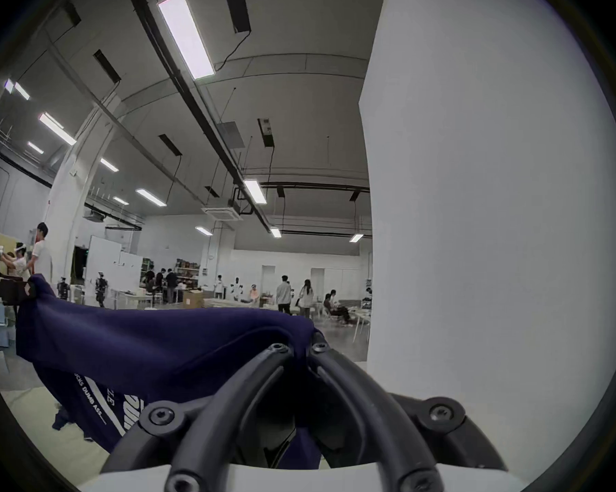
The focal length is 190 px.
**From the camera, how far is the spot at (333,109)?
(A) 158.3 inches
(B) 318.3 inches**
A

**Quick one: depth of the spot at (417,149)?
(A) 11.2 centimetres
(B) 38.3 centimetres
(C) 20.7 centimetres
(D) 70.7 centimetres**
D

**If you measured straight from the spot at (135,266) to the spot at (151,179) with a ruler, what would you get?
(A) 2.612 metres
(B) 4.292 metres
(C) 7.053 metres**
B

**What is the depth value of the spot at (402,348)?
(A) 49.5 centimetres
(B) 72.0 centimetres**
B

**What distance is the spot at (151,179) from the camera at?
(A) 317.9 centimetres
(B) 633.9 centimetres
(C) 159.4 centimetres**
B

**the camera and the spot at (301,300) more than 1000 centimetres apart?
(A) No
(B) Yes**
A

